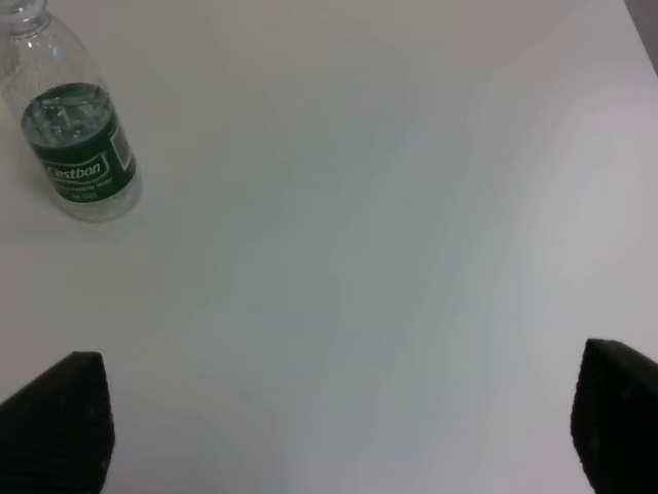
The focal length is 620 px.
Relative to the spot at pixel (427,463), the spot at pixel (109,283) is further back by 60 millimetres.
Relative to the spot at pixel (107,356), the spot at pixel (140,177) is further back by 70 millimetres.
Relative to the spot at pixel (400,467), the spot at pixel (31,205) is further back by 98 millimetres.
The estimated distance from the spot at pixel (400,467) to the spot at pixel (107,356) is 179 millimetres.
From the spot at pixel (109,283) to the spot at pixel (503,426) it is 253 millimetres.
